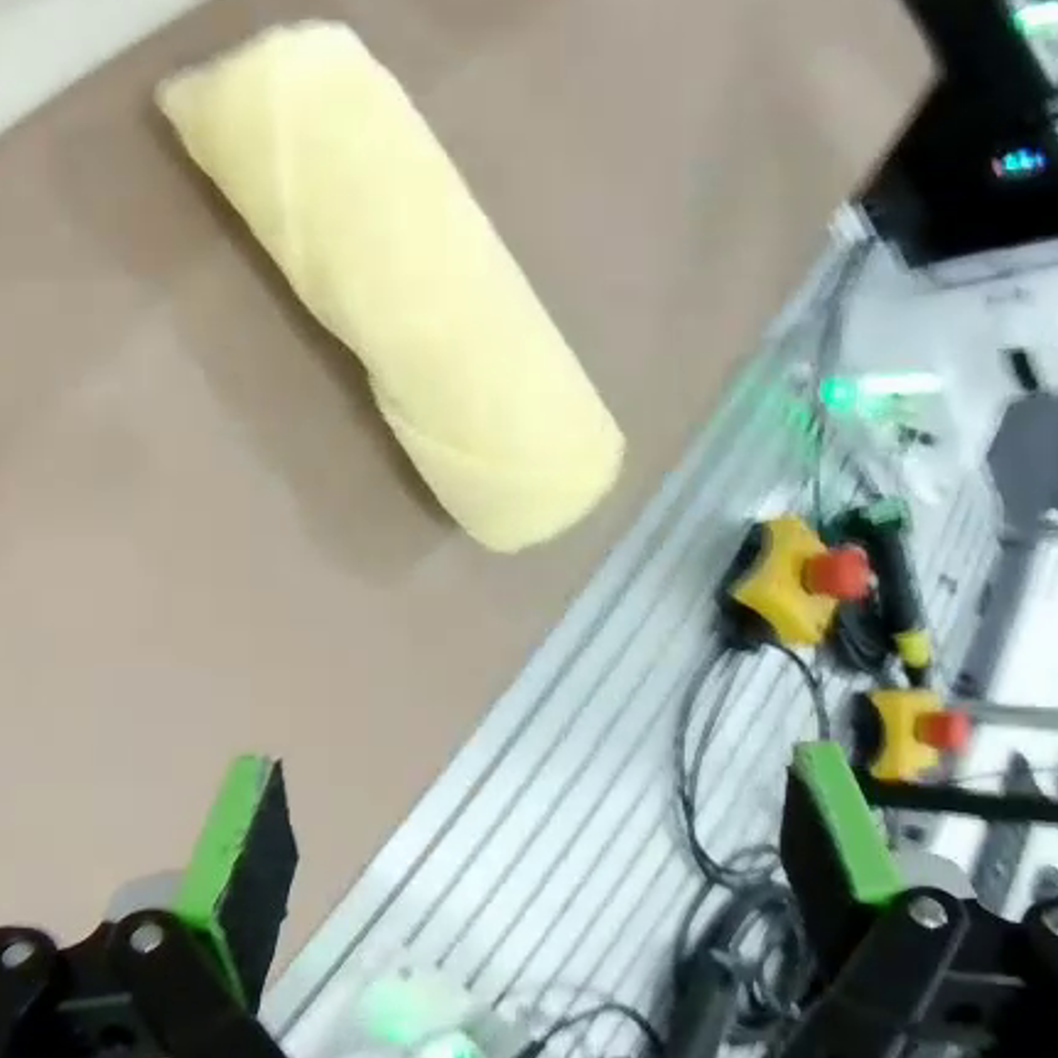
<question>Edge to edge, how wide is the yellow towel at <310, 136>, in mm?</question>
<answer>Around 71 millimeters across.</answer>
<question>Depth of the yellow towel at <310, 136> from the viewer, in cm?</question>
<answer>I'd say 28.4 centimeters.</answer>
